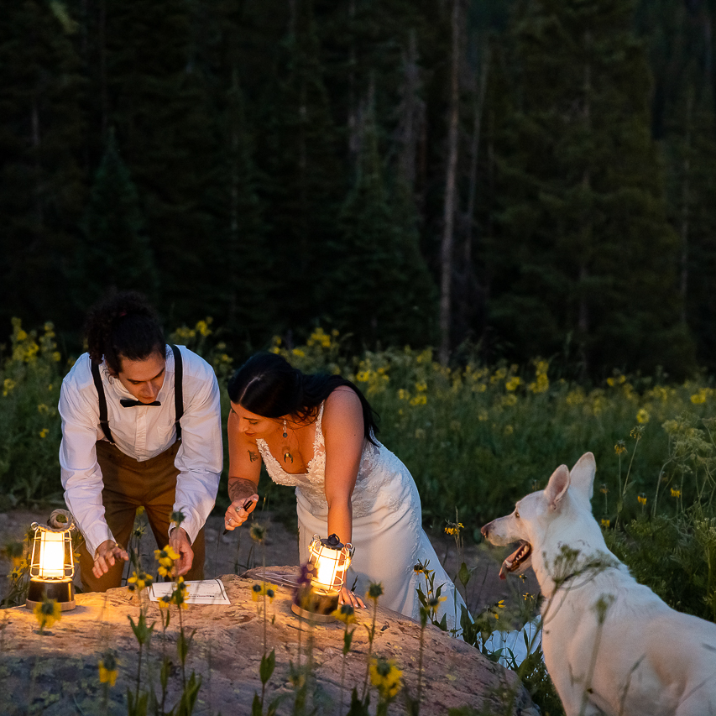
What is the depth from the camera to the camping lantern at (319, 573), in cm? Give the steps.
Edges: (335, 535), (310, 619)
Physical span across the view ≈ 32.1 cm
Span in pixels = sqrt((335 - 310)^2 + (619 - 535)^2) = 88 px
Focal length ≈ 980 px
Distance from the camera = focal length * physical span / span in pixels = 980 * 32.1 / 88 = 357.5 cm
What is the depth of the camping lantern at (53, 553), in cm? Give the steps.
Edges: (61, 508), (61, 610)
Physical span across the view ≈ 37.0 cm
Span in pixels = 610 - 508 = 102 px
Distance from the camera = focal length * physical span / span in pixels = 980 * 37.0 / 102 = 355.5 cm
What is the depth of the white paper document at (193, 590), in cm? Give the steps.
Edges: (148, 591), (225, 592)
Physical span across the view ≈ 31.0 cm
Span in pixels = sqrt((225 - 148)^2 + (592 - 591)^2) = 77 px
Distance from the camera = focal length * physical span / span in pixels = 980 * 31.0 / 77 = 394.5 cm
